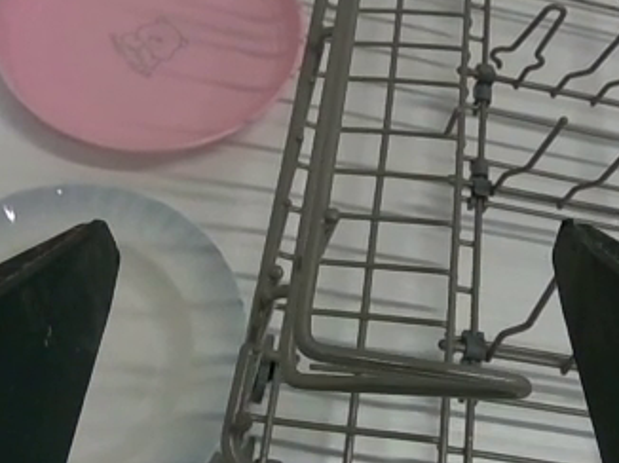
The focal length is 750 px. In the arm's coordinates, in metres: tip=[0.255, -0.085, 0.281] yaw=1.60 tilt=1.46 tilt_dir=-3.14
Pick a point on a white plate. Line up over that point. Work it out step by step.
White plate: at (160, 382)
Where the gripper would land: (289, 341)
Gap right in the picture ~ -0.041 m
Gap up in the picture ~ 0.046 m (as if seen from straight overhead; perspective puts the point's pixel below the landing spot)
Picture right, in the arm's axes = (cos(yaw), sin(yaw)) = (cos(1.60), sin(1.60)) = (-0.029, 1.000)
Picture up, in the arm's axes = (-sin(yaw), cos(yaw)) = (-1.000, -0.029)
Move = gap right * picture right + gap up * picture up = -0.041 * (-0.029, 1.000) + 0.046 * (-1.000, -0.029) = (-0.045, -0.042) m
Goal = tip + move = (0.255, -0.085) + (-0.045, -0.042) = (0.210, -0.127) m
Distance to move = sqrt((-0.045)**2 + (-0.042)**2) = 0.062 m
Lined up already (within 0.02 m)? 0.062 >= 0.02, so no
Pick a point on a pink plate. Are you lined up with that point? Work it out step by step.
Pink plate: at (149, 27)
Where the gripper would land: (289, 341)
Gap right in the picture ~ -0.081 m
Gap up in the picture ~ 0.282 m
Picture right, in the arm's axes = (cos(yaw), sin(yaw)) = (cos(1.60), sin(1.60)) = (-0.029, 1.000)
Picture up, in the arm's axes = (-sin(yaw), cos(yaw)) = (-1.000, -0.029)
Move = gap right * picture right + gap up * picture up = -0.081 * (-0.029, 1.000) + 0.282 * (-1.000, -0.029) = (-0.280, -0.089) m
Goal = tip + move = (0.255, -0.085) + (-0.280, -0.089) = (-0.025, -0.174) m
Distance to move = sqrt((-0.280)**2 + (-0.089)**2) = 0.294 m
Lined up (within 0.02 m)? 0.294 >= 0.02, so no
